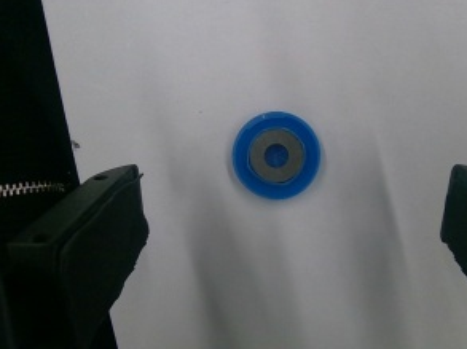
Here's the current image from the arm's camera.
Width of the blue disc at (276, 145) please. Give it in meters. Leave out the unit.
0.029
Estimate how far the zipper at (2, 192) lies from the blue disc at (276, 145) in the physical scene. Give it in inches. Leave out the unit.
5.4
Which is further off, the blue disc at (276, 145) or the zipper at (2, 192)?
zipper
